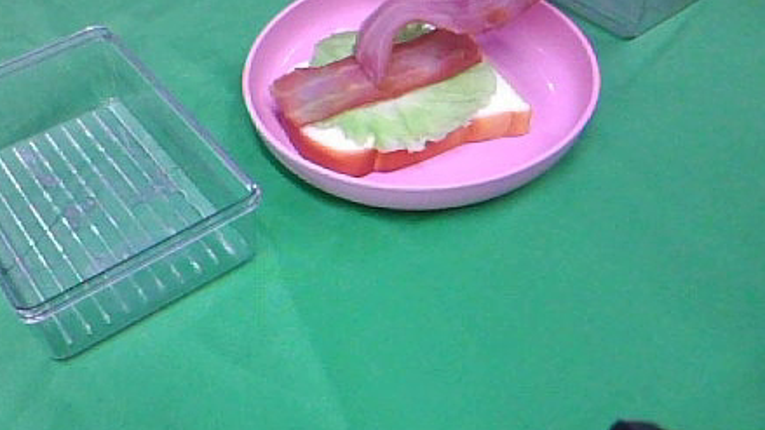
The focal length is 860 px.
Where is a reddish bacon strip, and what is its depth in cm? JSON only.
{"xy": [312, 94], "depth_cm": 51.2}
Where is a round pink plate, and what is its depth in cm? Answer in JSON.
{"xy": [541, 51], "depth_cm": 54.7}
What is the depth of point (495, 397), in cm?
40.6
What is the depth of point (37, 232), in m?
0.495
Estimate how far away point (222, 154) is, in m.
0.457
